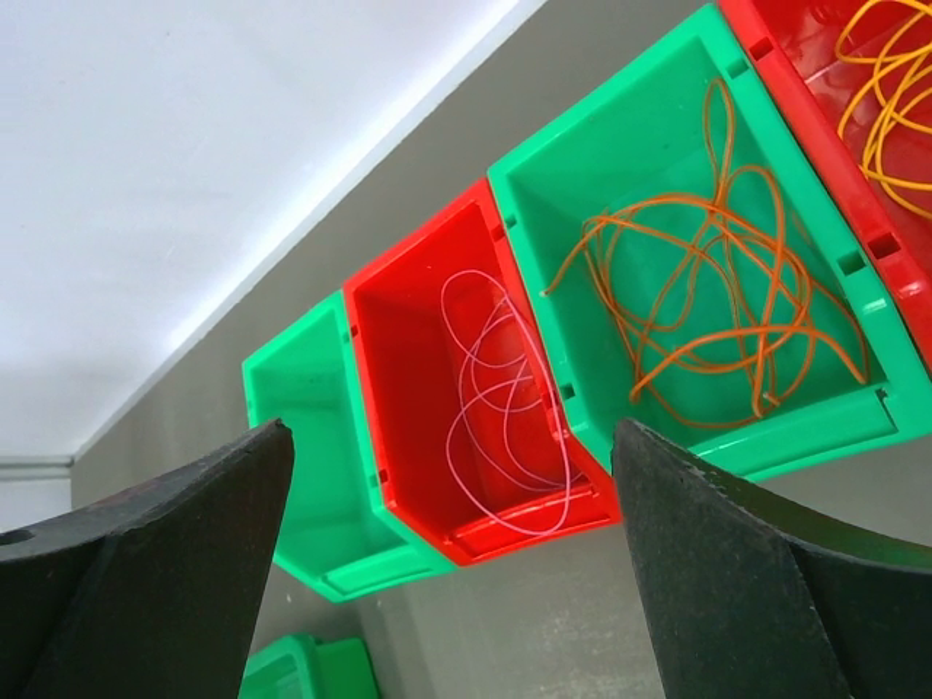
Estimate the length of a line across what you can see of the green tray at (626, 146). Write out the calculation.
Real size ≈ 18.4 cm
Edge pixels: (577, 103), (794, 469)
Apparent size = √((794 − 577)² + (469 − 103)²) = 425 px
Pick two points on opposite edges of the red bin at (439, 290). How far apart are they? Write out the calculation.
Real size ≈ 18.1 cm
Edge pixels: (396, 247), (522, 548)
Apparent size = √((522 − 396)² + (548 − 247)²) = 326 px
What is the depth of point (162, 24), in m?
0.367
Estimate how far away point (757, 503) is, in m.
0.090
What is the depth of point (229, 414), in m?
0.581
